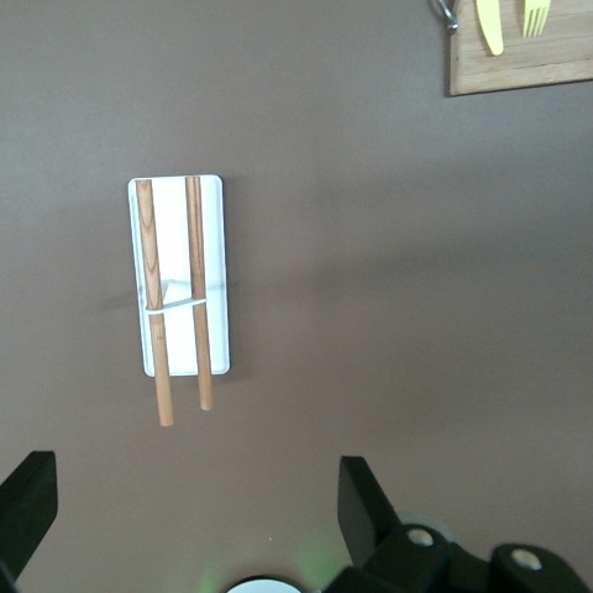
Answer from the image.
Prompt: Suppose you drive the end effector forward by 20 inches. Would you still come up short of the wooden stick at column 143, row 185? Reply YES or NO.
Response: NO.

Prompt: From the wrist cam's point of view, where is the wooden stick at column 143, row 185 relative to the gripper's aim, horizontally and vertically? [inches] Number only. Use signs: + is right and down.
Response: [-2.5, -5.5]

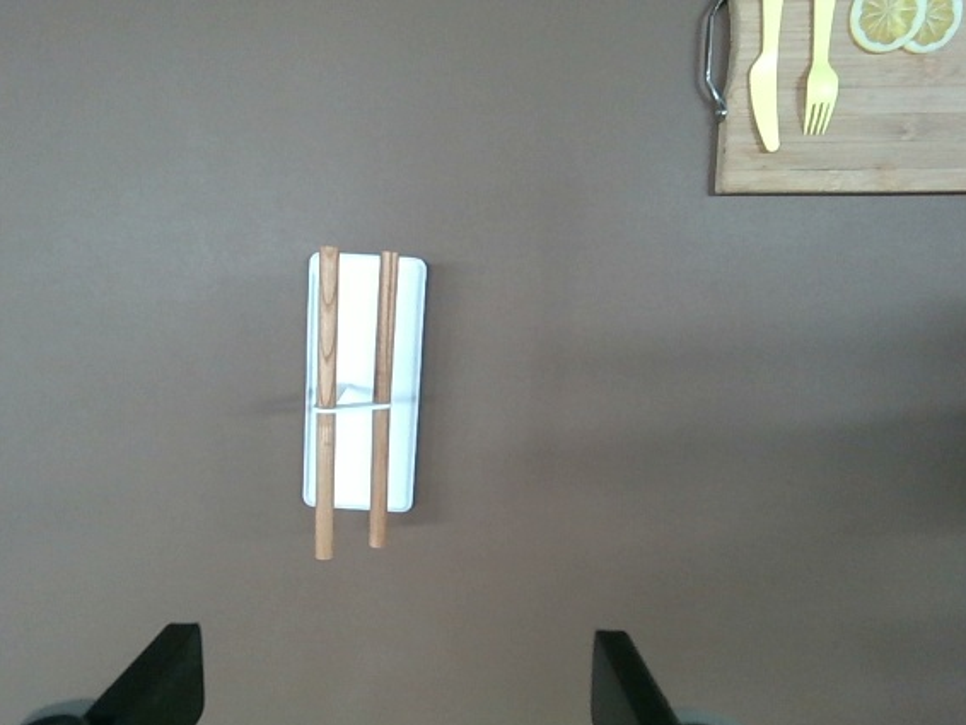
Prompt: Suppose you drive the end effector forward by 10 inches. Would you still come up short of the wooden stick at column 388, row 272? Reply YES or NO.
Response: YES.

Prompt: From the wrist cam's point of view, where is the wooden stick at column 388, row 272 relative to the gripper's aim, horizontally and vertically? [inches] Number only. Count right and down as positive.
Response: [-1.2, -5.6]

